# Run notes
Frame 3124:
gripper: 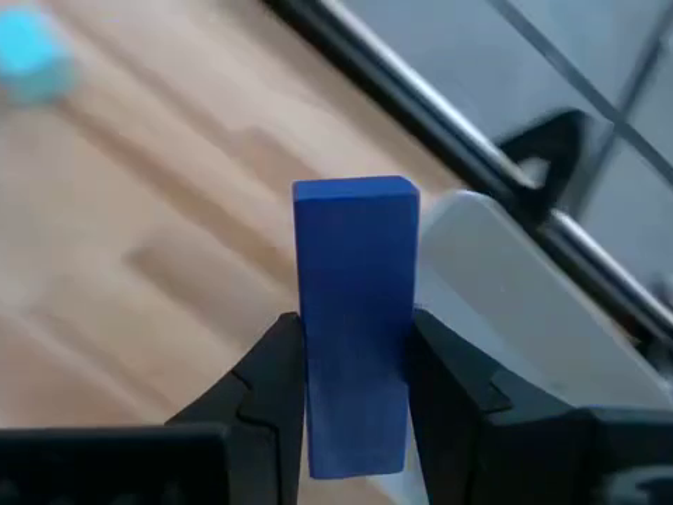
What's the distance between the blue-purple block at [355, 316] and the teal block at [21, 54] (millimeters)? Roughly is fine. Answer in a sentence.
The Euclidean distance from the blue-purple block at [355, 316] to the teal block at [21, 54] measures 223 mm.
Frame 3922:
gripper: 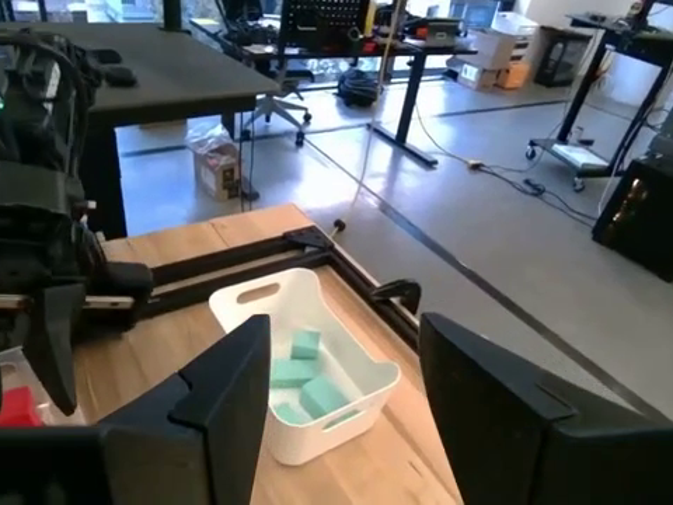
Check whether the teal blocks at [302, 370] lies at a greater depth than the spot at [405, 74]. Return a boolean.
false
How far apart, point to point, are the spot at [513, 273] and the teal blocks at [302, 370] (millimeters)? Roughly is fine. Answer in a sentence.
The actual distance between the spot at [513, 273] and the teal blocks at [302, 370] is close to 2181 mm.
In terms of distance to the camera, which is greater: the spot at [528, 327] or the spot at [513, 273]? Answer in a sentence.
Between the spot at [513, 273] and the spot at [528, 327], the one that lies farther from the camera is the spot at [513, 273].
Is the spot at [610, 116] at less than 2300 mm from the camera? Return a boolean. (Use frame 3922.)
false
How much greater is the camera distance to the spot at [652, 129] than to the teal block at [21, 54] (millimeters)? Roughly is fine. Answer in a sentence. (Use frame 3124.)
The front-to-back separation from the teal block at [21, 54] back to the spot at [652, 129] is 1681 mm.
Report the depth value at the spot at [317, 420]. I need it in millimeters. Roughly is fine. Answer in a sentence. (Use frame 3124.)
By my estimate, the spot at [317, 420] is 103 mm from the camera.
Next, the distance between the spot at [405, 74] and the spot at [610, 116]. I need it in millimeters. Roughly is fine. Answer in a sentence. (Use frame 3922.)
The spot at [405, 74] and the spot at [610, 116] are 2106 mm apart.
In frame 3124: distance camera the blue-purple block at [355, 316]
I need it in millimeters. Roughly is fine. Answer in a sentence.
By my estimate, the blue-purple block at [355, 316] is 95 mm from the camera.
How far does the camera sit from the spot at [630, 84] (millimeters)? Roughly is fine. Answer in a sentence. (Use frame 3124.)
In camera coordinates, the spot at [630, 84] has a depth of 1908 mm.
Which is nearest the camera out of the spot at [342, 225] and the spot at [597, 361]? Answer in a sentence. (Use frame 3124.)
Depth-wise, of the spot at [342, 225] and the spot at [597, 361], the nearer is the spot at [342, 225].
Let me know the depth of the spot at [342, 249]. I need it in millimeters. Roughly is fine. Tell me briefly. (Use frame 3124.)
The spot at [342, 249] sits 89 mm from the camera.
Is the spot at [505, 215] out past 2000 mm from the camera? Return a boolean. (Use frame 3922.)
true
